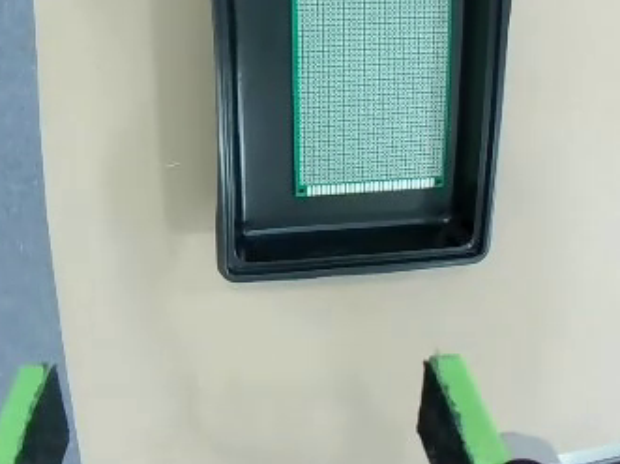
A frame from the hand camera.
the point at (x=377, y=341) to the point at (x=4, y=240) straight line (cm): 106.0
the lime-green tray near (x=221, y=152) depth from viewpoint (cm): can't see any lime-green tray
tray position in the image: (x=358, y=238)
